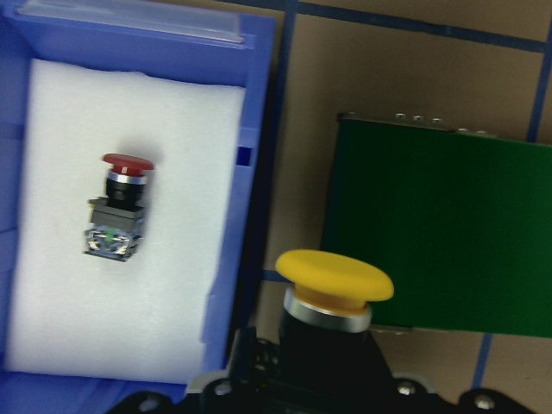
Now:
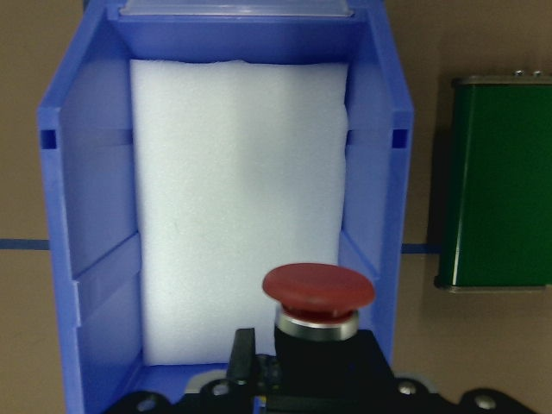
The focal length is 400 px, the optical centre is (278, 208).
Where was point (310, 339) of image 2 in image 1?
on the gripper
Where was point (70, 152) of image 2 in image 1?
out of view
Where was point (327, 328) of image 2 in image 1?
moved
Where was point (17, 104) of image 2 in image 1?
out of view
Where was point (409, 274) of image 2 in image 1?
hidden
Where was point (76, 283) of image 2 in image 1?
out of view
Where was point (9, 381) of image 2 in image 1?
out of view
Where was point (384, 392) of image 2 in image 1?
on the gripper
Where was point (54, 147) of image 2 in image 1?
out of view
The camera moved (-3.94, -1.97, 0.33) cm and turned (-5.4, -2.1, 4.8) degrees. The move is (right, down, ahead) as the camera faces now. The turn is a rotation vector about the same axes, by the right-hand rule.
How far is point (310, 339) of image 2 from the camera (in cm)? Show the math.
Same point in image 1: it moves with the camera, so can't triangulate
Depth by eye: about 13.2 cm
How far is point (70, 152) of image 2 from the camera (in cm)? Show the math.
Same point in image 1: out of view, so can't triangulate
Depth by eye: about 23.5 cm
